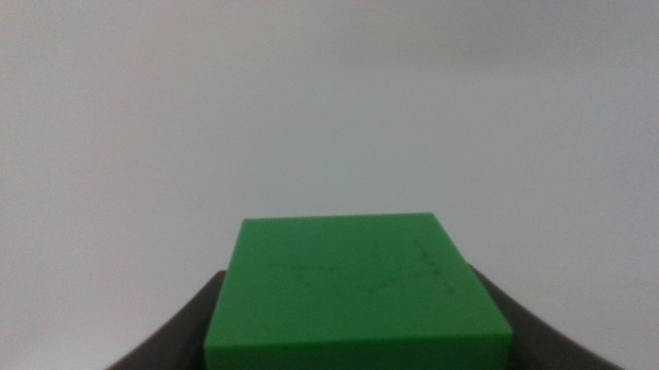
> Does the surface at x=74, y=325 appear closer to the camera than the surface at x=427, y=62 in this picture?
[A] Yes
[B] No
B
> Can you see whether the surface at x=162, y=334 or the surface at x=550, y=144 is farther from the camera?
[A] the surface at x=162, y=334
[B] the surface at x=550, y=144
B
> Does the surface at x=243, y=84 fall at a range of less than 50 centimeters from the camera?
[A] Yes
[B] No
A
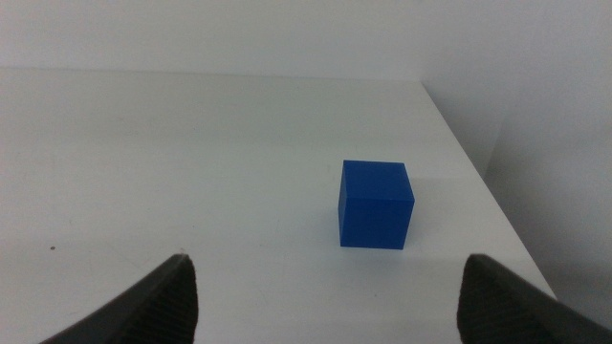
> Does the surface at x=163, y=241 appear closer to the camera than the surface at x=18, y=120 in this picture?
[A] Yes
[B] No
A
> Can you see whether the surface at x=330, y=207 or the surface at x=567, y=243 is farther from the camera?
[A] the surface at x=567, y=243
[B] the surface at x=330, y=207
A
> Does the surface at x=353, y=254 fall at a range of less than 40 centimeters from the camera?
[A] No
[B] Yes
B
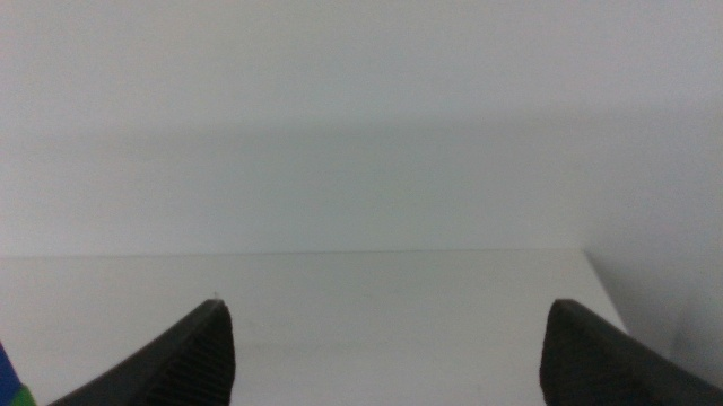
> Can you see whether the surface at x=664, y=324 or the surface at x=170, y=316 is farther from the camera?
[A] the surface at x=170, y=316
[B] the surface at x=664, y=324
B
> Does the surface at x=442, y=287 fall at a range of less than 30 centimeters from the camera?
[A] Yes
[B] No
B
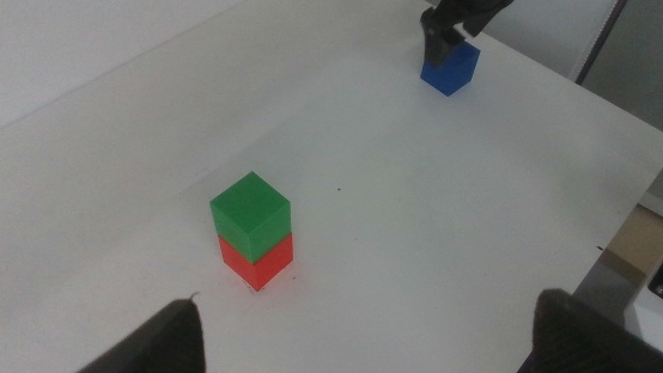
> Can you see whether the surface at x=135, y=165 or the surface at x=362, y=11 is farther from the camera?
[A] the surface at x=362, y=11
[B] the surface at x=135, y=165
A
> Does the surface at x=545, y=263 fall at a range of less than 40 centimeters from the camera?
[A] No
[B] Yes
A
